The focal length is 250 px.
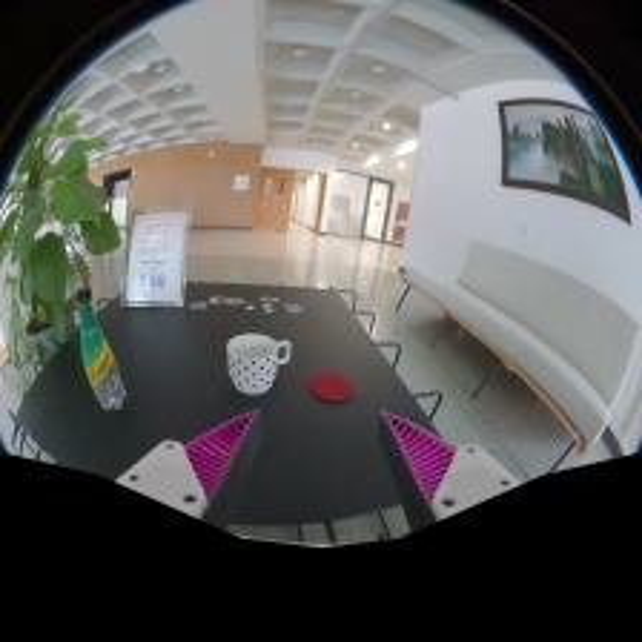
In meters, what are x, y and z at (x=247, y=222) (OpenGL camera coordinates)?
(-2.225, 2.978, -6.980)

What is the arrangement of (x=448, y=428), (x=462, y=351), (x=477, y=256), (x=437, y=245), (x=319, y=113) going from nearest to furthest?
(x=448, y=428) → (x=462, y=351) → (x=477, y=256) → (x=437, y=245) → (x=319, y=113)

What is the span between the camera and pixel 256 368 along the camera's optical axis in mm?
395

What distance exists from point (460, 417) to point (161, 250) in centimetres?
135.0

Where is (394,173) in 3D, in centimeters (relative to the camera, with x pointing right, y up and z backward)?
(222.9, 450.5, -650.6)

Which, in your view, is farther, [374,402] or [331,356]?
[331,356]

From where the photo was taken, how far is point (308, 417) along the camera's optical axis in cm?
39.9

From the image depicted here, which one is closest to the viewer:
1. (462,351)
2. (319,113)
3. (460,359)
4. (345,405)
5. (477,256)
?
(345,405)

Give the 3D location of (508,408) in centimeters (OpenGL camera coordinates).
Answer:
(101.7, -47.8, -100.4)

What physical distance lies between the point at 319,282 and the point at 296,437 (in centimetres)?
249.7

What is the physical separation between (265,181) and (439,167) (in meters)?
5.60

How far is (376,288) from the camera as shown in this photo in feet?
9.44

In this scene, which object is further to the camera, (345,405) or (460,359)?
(460,359)

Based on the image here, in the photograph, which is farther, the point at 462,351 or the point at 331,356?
the point at 462,351

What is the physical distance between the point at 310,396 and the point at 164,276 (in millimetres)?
608

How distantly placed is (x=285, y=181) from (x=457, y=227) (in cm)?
594.7

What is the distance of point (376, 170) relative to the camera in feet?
21.46

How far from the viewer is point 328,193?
6.78 meters

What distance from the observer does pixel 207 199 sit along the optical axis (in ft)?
20.90

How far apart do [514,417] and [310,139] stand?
7.72 m

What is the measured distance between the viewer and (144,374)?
401 mm

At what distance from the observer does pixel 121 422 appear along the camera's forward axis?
27.7cm

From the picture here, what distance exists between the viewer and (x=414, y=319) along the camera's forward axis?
207.3cm
